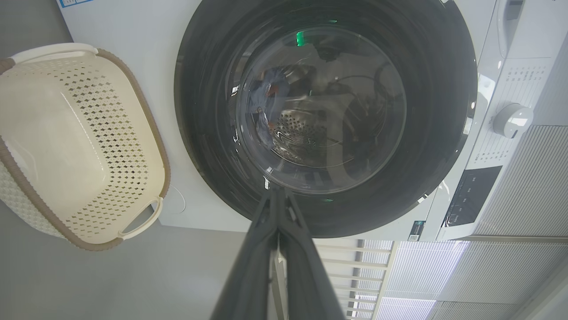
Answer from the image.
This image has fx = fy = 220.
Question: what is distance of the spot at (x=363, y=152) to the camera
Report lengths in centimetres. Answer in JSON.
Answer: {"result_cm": 41.6}

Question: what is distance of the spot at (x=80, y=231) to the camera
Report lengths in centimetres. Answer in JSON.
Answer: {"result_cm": 35.0}

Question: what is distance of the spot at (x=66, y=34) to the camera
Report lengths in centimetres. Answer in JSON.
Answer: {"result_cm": 39.0}

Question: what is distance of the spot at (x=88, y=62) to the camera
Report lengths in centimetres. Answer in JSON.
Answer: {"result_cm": 34.0}

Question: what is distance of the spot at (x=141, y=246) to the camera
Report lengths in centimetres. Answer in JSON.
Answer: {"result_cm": 55.7}

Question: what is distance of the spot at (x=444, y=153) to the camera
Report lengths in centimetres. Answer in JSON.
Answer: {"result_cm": 32.6}

